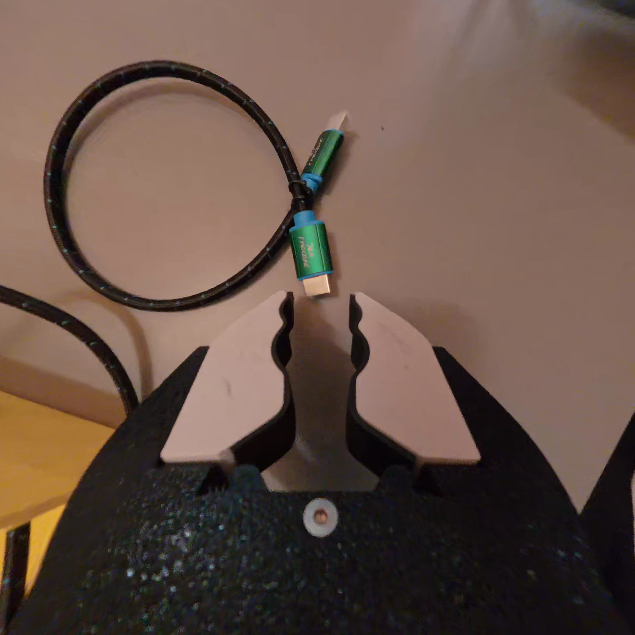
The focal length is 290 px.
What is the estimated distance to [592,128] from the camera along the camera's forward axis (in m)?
0.17

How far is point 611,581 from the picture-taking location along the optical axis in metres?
0.18

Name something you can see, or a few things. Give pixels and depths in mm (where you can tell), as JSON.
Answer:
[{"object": "yellow bin", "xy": [29, 445], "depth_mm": 119}, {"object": "short black braided HDMI cable", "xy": [92, 156]}]

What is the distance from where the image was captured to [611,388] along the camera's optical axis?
0.16 metres

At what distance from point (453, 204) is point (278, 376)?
0.15 metres

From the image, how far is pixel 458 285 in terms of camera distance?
163 mm

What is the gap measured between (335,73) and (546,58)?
123mm

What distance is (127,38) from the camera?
167 millimetres

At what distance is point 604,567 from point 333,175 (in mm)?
296

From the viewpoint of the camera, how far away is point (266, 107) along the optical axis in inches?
6.54

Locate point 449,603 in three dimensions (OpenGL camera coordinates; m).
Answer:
(0.019, -0.040, -0.039)

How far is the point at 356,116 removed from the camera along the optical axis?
16.6cm

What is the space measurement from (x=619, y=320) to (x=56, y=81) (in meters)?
0.35

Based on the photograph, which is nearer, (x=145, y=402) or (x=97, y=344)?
(x=145, y=402)

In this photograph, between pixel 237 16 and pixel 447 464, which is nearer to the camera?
pixel 447 464

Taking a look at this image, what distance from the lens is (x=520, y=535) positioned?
0.05m

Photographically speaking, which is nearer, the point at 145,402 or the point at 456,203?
the point at 145,402

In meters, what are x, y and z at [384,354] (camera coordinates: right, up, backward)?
(0.021, -0.012, -0.089)
